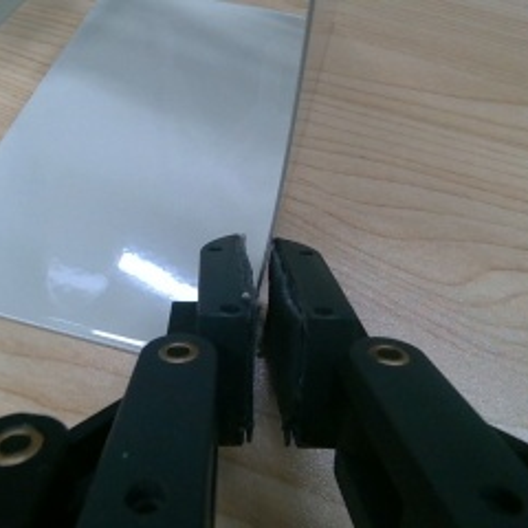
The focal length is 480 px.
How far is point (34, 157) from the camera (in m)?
0.141
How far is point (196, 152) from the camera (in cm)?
14.0
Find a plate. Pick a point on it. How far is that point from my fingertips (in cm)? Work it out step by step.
Where the fingertips would meet: at (254, 291), depth ≈ 11.2 cm
Plate: at (126, 166), depth ≈ 13.8 cm
Forward = object depth - fingertip depth = 13.8 - 11.2 = 2.6 cm
Right of the fingertips ≈ -3.5 cm
Down from the fingertips ≈ -3.5 cm
Straight-line distance = √(forward² + right² + down²) = √(2.6² + (-3.5)² + (-3.5)²) = 5.6 cm
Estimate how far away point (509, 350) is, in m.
0.107
